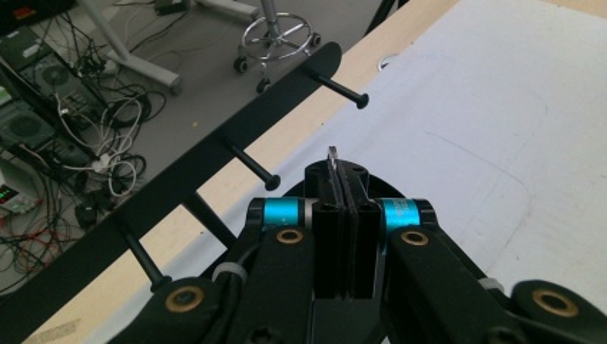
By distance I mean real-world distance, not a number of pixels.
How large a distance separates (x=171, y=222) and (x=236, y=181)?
93mm

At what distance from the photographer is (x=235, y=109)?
1.38 m

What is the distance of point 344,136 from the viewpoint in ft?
1.29

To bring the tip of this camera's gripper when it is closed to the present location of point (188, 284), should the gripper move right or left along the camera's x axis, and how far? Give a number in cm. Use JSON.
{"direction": "left", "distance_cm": 3.2}

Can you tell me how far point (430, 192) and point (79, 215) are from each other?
51.75 inches

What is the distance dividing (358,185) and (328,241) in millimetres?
21

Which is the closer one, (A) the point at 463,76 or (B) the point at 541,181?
(B) the point at 541,181

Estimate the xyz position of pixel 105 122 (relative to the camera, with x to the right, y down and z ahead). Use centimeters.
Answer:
(-91.8, -22.9, 142.6)

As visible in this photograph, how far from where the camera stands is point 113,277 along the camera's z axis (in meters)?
0.34

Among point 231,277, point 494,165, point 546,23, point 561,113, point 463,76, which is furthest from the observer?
point 546,23

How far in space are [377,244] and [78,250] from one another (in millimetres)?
134

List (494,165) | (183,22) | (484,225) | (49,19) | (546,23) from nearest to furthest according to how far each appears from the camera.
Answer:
(484,225) → (494,165) → (546,23) → (183,22) → (49,19)

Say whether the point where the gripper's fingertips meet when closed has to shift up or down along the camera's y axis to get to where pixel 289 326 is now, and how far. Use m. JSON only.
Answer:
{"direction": "down", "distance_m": 0.016}

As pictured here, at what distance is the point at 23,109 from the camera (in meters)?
1.05

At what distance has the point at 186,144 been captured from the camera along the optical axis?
1317 millimetres

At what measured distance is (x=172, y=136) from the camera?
1.35 m

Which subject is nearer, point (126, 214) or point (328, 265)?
point (328, 265)

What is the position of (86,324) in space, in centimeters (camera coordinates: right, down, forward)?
(-22.4, 15.7, 31.8)

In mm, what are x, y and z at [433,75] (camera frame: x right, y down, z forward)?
(180, -134, 430)

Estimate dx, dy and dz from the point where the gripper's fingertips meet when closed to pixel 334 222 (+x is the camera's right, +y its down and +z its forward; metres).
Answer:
(-0.002, 0.006, -0.032)

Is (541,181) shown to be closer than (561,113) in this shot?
Yes

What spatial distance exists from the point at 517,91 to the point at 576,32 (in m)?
0.15

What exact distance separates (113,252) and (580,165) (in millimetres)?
434

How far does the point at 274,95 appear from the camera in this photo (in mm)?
174

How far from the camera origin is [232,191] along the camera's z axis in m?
0.38

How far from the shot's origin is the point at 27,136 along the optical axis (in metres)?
1.11

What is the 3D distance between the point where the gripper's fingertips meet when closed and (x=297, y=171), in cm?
26.0
